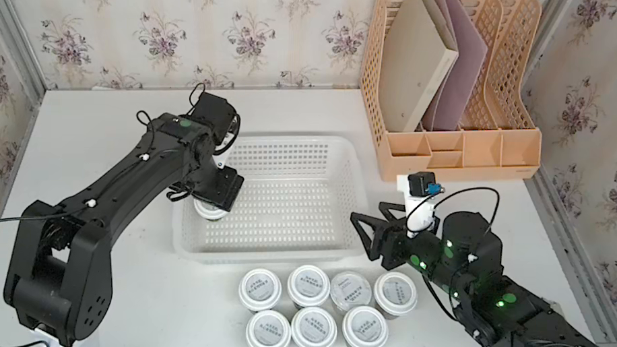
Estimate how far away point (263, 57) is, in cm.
120.5
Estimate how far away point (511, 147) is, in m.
1.07
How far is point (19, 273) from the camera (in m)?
0.50
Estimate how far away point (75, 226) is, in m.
0.51
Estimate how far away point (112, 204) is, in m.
0.52
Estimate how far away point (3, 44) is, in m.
1.10
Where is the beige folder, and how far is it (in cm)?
(417, 38), 99.4 cm
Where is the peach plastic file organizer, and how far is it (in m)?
(443, 69), 0.901 m
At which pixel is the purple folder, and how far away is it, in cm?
(446, 106), 105.4 cm
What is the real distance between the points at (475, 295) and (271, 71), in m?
0.76
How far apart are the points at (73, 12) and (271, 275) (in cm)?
72.9
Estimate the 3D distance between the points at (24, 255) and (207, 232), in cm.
50.7
